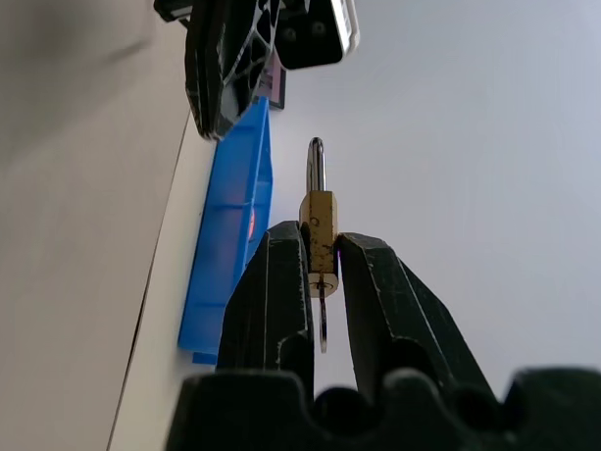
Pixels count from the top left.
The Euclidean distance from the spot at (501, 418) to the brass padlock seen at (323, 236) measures 0.056 meters.
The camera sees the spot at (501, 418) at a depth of 0.058 meters.
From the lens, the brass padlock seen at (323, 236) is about 0.102 meters away.
